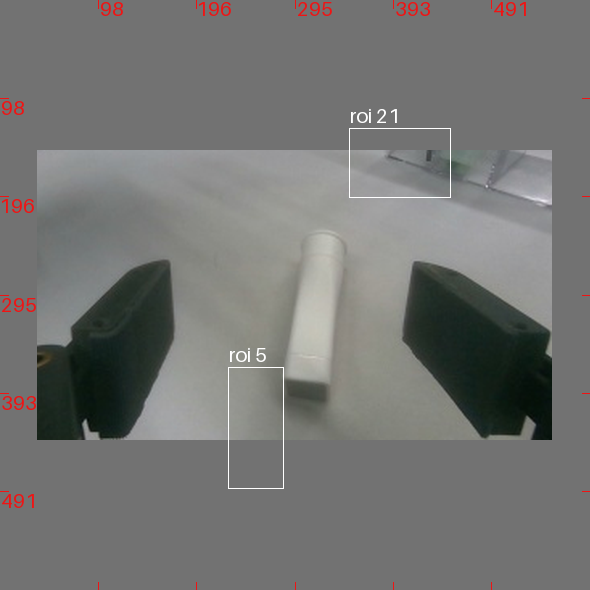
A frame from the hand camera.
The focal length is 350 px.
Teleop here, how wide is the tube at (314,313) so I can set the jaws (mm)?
19
